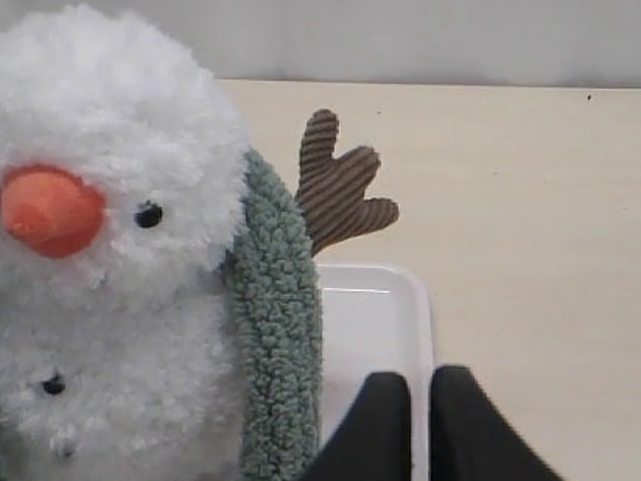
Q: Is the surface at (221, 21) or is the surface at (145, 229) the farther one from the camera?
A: the surface at (221, 21)
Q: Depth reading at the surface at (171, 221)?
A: 10.4 inches
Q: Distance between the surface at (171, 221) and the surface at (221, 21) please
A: 19.0 inches
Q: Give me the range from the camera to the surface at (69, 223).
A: 9.7 inches
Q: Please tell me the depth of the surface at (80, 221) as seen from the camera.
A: 9.8 inches
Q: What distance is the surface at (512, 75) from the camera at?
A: 27.8 inches
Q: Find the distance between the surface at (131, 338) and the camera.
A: 11.2 inches
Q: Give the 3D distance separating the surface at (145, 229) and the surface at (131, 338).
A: 1.8 inches
